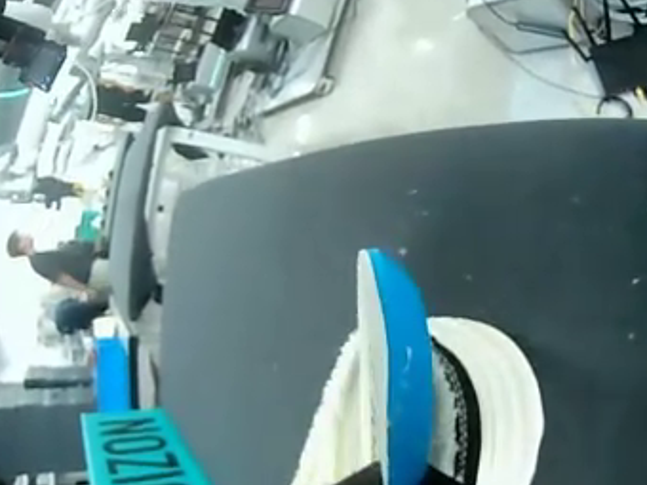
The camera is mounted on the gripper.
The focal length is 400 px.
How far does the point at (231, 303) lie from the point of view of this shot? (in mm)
393 mm
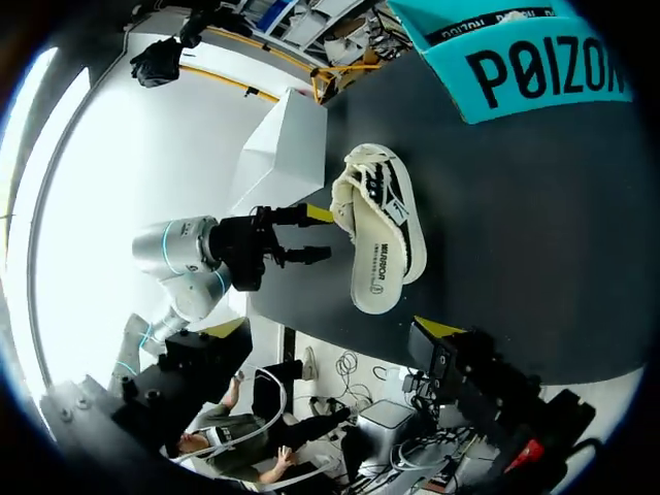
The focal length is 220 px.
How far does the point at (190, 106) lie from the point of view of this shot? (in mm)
1195 mm
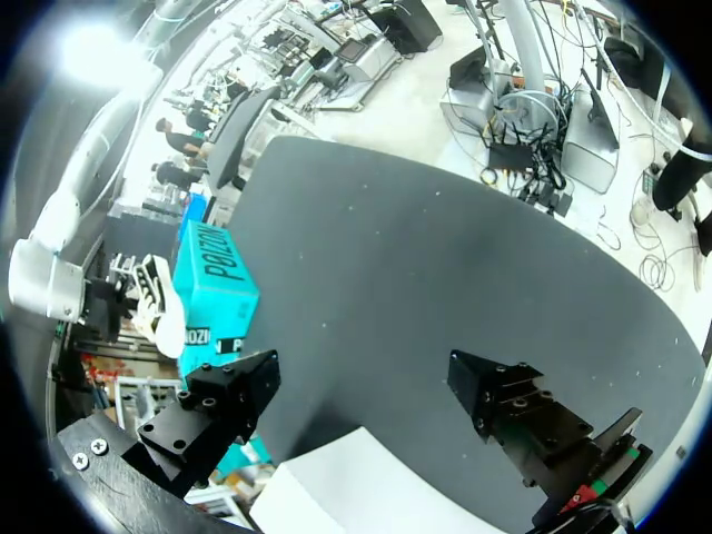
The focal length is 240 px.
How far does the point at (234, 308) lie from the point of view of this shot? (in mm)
462 mm
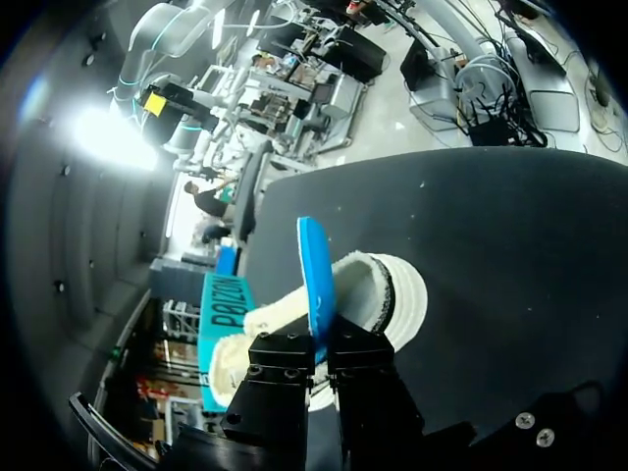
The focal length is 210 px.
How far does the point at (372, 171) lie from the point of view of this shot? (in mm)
227 mm
